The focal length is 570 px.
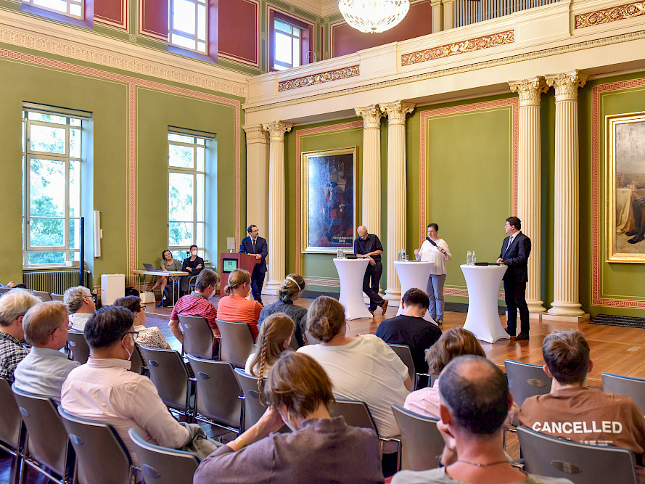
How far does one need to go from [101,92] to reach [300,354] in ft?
31.5

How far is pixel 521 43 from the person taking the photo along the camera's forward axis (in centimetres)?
846

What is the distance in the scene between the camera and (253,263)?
9.60 metres

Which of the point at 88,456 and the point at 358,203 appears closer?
the point at 88,456

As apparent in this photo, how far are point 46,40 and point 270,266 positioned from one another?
5764mm

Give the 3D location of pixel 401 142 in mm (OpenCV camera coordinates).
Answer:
(1388, -1747, 10121)

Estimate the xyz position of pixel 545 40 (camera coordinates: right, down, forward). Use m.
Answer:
(3.17, -2.86, 8.24)

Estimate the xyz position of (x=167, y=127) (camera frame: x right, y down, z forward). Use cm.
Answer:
(-298, -221, 1101)

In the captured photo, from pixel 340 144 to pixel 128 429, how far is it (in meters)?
9.62

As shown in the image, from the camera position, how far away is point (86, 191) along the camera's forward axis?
32.9ft

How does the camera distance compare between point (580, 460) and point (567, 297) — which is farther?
point (567, 297)

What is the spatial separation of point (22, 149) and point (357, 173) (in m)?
5.86

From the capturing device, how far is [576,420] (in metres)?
2.02

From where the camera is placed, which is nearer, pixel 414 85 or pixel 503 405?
pixel 503 405

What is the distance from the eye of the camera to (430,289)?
26.7ft

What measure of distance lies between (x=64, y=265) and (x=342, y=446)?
31.3 feet

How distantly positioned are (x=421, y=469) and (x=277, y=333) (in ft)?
2.85

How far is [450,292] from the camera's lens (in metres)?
9.82

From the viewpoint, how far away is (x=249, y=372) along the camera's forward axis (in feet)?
9.24

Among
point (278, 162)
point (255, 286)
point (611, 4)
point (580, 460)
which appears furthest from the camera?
point (278, 162)

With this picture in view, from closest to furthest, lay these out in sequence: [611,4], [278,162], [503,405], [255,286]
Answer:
[503,405], [611,4], [255,286], [278,162]

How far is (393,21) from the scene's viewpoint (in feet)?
27.7

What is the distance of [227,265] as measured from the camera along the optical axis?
1012 cm
